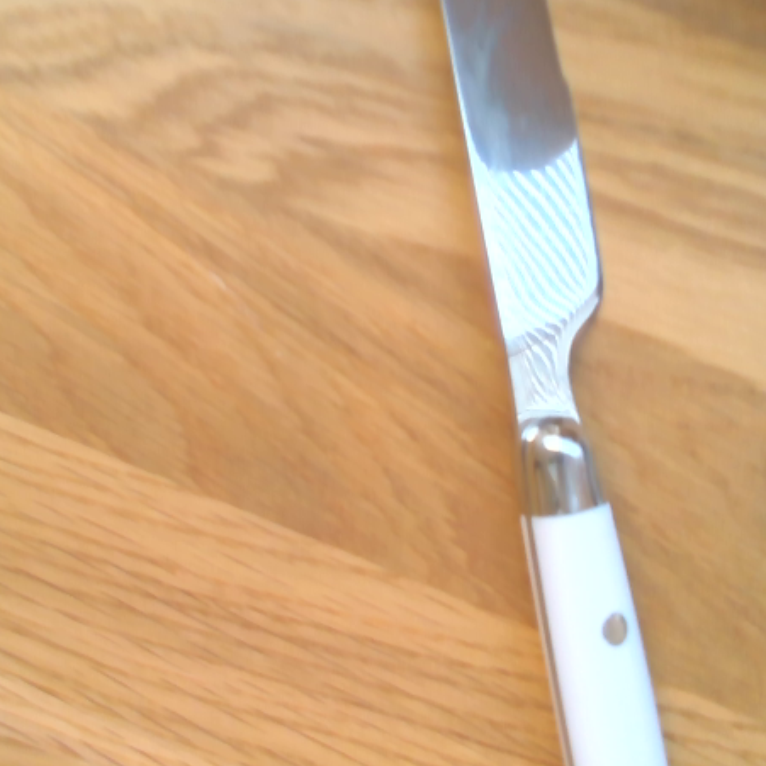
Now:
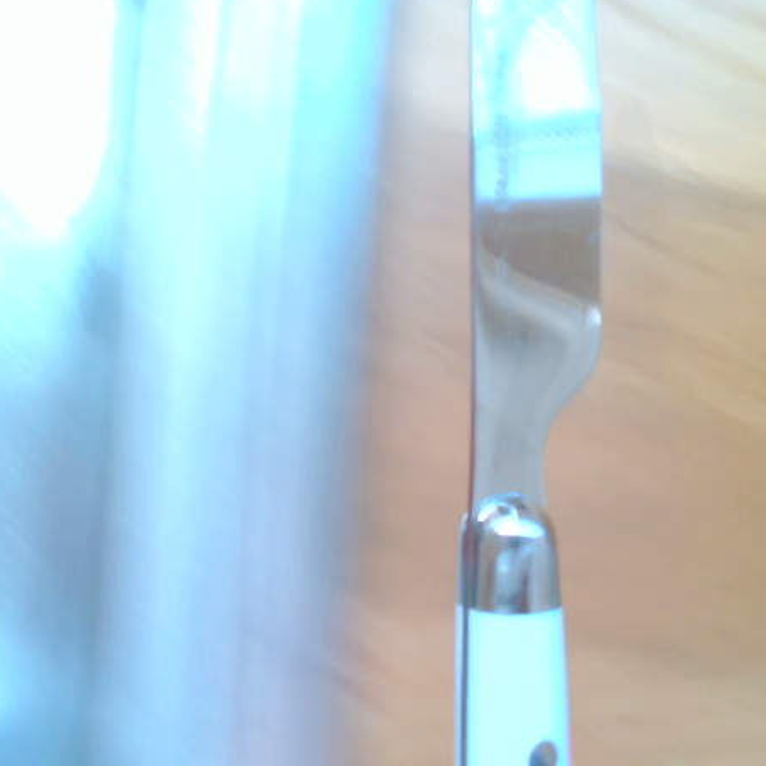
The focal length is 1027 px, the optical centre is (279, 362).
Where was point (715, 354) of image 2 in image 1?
out of view
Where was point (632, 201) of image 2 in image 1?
out of view
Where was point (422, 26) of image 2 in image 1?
out of view
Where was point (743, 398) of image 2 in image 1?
out of view
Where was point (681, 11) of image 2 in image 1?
out of view
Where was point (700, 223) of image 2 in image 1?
out of view
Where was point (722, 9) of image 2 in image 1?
out of view
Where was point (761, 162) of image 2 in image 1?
out of view
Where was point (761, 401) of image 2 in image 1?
out of view
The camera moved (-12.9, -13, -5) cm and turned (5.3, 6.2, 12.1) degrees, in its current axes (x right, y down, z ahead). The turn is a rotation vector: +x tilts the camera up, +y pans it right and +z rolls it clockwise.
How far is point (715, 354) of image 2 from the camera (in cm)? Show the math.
In image 1: out of view, so can't triangulate
Estimated depth ≈ 32.2 cm
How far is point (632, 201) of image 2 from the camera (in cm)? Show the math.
In image 1: out of view, so can't triangulate
Estimated depth ≈ 32.2 cm
